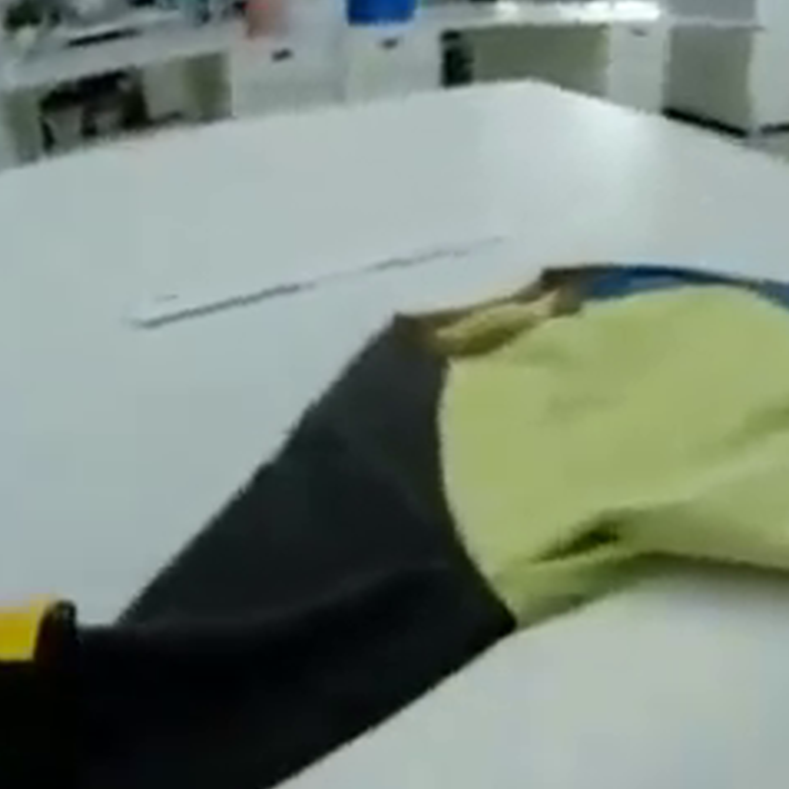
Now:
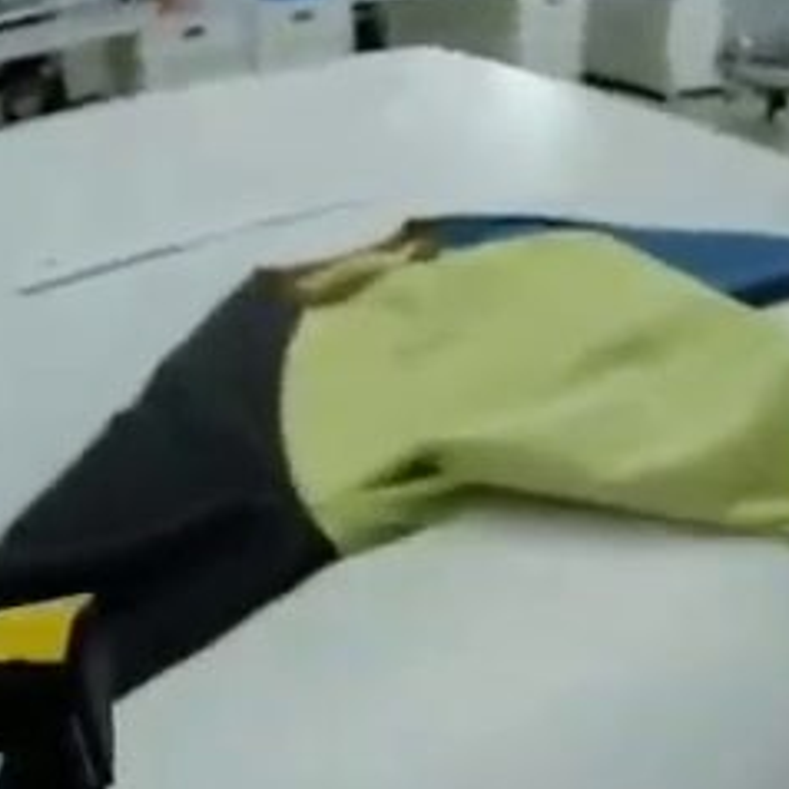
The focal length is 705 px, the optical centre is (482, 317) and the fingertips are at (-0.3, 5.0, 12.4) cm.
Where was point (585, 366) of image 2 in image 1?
[750, 429]
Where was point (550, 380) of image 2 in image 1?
[717, 443]
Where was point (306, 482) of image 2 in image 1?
[478, 549]
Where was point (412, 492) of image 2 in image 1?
[591, 561]
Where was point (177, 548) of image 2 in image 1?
[347, 616]
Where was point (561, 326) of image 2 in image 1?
[723, 387]
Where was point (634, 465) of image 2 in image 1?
out of view
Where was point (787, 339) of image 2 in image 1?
out of view
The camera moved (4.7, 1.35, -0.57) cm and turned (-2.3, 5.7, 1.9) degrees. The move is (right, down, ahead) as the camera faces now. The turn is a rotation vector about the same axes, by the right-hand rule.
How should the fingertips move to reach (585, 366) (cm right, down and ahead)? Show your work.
In image 1: (750, 429)
Lens distortion: too large to triangulate
Estimated depth ~ 32.8 cm
Right of the camera = (x - centre x) * depth / focal length = (585 - 482) * 32.8 / 705 = 4.8 cm
Down from the camera = (y - centre y) * depth / focal length = (366 - 317) * 32.8 / 705 = 2.3 cm
From the fingertips = (right, down, depth) - fingertips = (4.8, 2.3, 32.8) - (-0.3, 5.0, 12.4) = (5.1, -2.7, 20.4) cm
If I closed now, would that point be between the fingertips? no
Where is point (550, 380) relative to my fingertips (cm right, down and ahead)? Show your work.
In image 1: (717, 443)
Lens distortion: too large to triangulate
Estimated depth ~ 33.1 cm
Right of the camera = (x - centre x) * depth / focal length = (550 - 482) * 33.1 / 705 = 3.2 cm
Down from the camera = (y - centre y) * depth / focal length = (380 - 317) * 33.1 / 705 = 3.0 cm
From the fingertips = (right, down, depth) - fingertips = (3.2, 3.0, 33.1) - (-0.3, 5.0, 12.4) = (3.5, -2.0, 20.7) cm
If I closed now, would that point be between the fingertips? no
